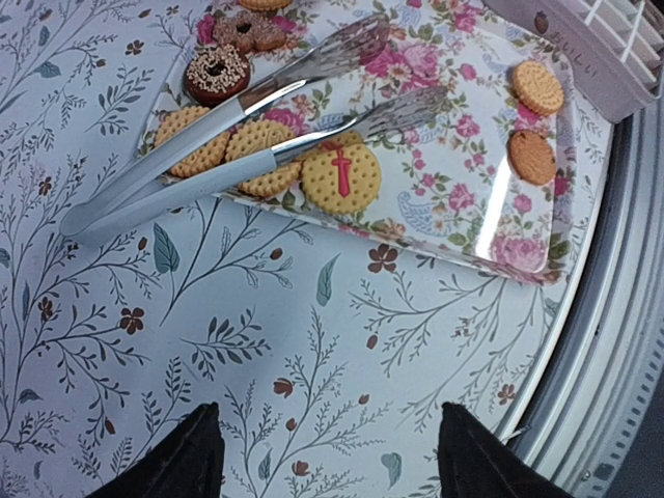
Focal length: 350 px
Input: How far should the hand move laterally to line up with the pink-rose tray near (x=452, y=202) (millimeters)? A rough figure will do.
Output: right: 79 mm
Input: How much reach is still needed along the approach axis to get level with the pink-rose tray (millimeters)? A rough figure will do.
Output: 147 mm
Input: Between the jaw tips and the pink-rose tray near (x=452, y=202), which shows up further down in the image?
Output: the jaw tips
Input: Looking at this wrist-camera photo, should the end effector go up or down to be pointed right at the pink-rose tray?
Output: up
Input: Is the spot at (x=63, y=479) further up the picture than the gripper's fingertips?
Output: no
